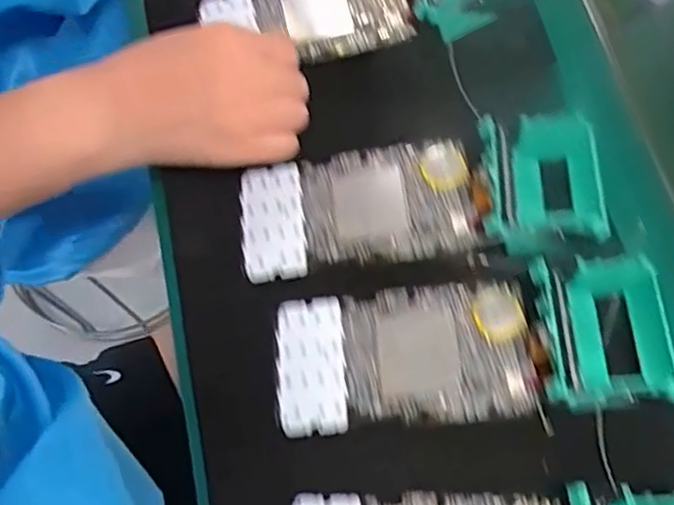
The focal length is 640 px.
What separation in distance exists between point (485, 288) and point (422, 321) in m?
0.183

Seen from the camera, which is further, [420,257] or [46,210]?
[46,210]

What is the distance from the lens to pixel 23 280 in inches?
23.87

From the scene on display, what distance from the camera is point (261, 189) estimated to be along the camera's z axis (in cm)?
37.5

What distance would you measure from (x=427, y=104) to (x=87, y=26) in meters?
0.283

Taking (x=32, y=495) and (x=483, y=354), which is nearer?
(x=32, y=495)

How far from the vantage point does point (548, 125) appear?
1.177ft

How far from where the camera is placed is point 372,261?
0.348 meters

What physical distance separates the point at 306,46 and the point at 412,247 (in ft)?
0.498

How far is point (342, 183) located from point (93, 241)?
313mm

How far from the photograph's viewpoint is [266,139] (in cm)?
35.0

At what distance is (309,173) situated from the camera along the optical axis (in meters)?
0.375

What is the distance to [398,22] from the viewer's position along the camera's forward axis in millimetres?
403

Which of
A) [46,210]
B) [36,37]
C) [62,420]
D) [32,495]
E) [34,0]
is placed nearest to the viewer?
[32,495]

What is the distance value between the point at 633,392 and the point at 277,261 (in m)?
0.189

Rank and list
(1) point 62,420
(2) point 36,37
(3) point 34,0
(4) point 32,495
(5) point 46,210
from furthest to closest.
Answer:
(5) point 46,210
(2) point 36,37
(3) point 34,0
(1) point 62,420
(4) point 32,495

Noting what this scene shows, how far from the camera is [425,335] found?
1.702 ft

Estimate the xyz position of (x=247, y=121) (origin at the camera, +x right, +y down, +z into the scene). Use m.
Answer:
(-0.047, -0.068, 0.339)

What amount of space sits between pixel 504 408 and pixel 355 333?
83 mm

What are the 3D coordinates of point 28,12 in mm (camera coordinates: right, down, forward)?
(-216, -169, 460)

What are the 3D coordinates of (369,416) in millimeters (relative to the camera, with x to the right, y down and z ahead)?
(17, 82, 322)

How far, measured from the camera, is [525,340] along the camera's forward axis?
0.325 metres

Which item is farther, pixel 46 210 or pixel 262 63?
pixel 46 210
